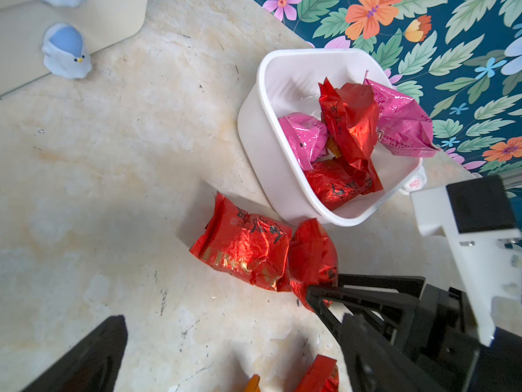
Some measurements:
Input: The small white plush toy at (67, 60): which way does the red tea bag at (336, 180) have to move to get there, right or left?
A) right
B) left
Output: B
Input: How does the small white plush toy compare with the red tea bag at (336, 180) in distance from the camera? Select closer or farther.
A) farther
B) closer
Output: B
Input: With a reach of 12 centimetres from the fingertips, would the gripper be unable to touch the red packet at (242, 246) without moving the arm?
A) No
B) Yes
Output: A
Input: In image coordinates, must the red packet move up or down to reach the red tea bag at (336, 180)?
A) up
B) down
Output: A
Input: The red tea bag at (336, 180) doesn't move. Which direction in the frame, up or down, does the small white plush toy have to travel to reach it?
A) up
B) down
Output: B
